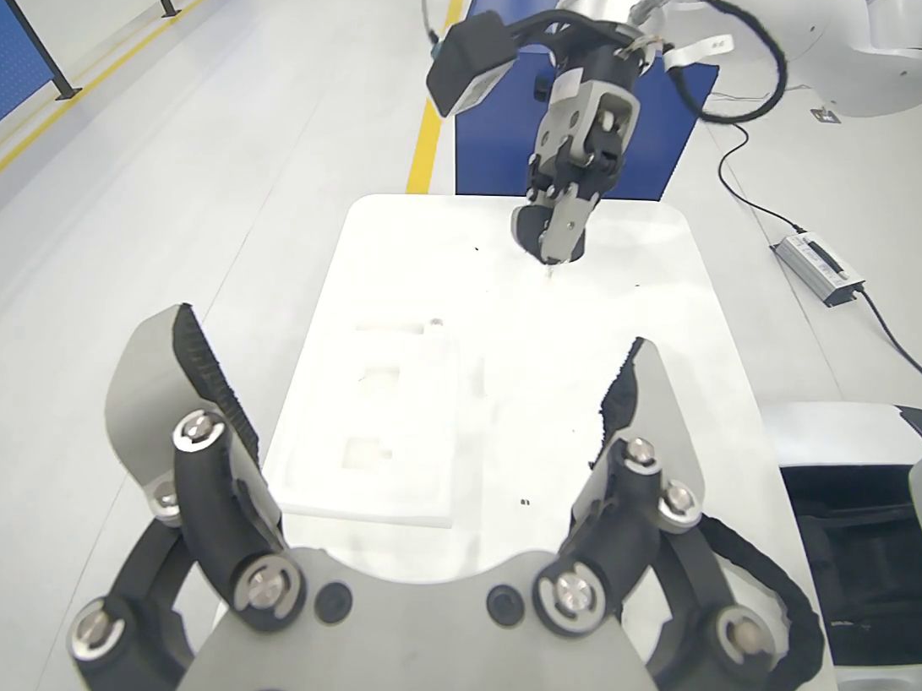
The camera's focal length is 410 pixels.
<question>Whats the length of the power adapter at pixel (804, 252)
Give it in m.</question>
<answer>0.28 m</answer>
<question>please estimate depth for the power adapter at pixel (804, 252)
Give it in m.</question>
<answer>1.30 m</answer>
